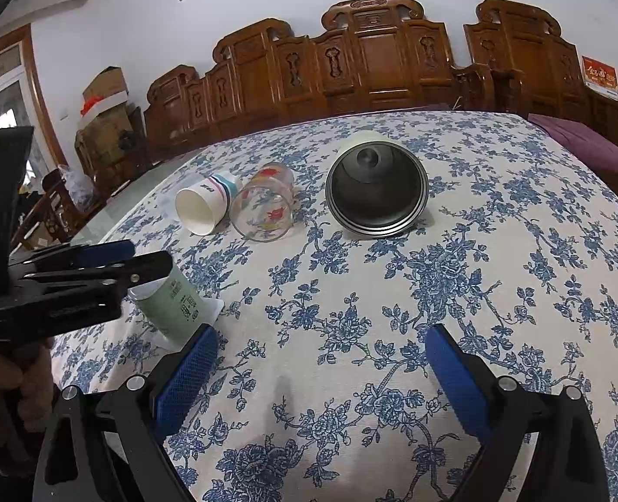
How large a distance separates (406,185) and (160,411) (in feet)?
0.831

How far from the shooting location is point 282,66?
1208 millimetres

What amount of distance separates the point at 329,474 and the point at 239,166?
0.551m

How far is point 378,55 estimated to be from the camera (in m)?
1.028

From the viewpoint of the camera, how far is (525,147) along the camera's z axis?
33.2 centimetres

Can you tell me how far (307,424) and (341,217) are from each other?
0.174 meters

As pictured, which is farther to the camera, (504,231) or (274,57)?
(274,57)

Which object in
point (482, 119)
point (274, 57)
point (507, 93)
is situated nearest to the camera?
point (482, 119)

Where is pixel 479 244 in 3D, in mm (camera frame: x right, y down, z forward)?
(150, -6, 203)

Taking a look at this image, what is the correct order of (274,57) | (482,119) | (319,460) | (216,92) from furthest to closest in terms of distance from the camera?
(216,92)
(274,57)
(482,119)
(319,460)

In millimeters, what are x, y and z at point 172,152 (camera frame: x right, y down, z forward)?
(-1030, -735, 1719)

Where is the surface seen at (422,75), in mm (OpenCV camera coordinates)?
(536, -852, 1001)

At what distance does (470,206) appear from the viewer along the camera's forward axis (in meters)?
0.246

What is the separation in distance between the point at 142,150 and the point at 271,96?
1.161 m

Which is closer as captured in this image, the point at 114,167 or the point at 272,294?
the point at 272,294

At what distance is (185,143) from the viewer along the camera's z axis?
1.645 meters

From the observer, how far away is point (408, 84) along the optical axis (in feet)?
3.437

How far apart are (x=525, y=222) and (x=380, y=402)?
0.225 metres

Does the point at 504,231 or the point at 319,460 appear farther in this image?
the point at 504,231

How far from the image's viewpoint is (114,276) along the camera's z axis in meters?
0.123

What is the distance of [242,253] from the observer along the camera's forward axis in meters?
0.283

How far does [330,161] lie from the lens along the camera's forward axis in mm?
427

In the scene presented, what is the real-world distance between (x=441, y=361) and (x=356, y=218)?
17.1 centimetres
